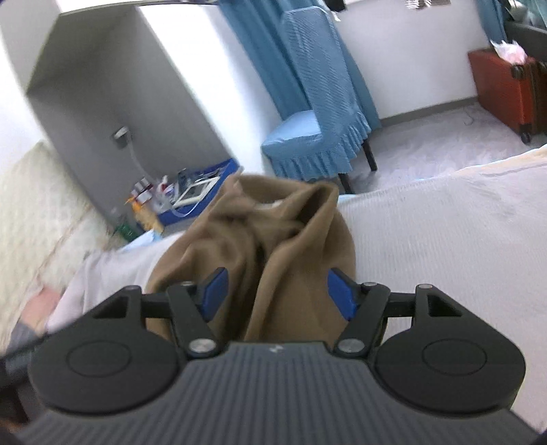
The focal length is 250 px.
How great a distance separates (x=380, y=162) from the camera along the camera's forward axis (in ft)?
4.705

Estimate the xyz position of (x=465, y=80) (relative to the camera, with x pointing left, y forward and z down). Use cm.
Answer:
(-143.6, 132.9, -100.1)

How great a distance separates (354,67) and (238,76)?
797 mm

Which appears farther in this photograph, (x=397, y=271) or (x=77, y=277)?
(x=77, y=277)

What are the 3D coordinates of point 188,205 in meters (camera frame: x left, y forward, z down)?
(0.329, 0.909, -0.025)

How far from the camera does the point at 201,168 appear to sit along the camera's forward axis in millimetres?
1181

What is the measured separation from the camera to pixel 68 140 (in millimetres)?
800

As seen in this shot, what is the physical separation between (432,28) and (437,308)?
79.38 inches

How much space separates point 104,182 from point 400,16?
2045 millimetres

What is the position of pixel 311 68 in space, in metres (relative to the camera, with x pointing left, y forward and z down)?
(-0.146, 0.917, -0.587)

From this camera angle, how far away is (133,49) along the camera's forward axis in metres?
0.828

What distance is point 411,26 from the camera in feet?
3.998

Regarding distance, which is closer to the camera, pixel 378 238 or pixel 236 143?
pixel 378 238

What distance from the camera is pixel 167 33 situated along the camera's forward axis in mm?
821

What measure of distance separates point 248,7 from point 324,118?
3.748ft

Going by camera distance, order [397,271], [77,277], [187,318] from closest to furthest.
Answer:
[187,318] → [397,271] → [77,277]

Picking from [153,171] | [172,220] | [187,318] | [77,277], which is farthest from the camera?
[153,171]

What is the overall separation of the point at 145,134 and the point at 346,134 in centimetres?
99.3

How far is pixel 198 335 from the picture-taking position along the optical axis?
6.1 cm

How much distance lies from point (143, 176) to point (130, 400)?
52.26 inches

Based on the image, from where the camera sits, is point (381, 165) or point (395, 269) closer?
point (395, 269)

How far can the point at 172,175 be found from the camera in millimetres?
1231

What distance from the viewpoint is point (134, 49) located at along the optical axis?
2.720ft
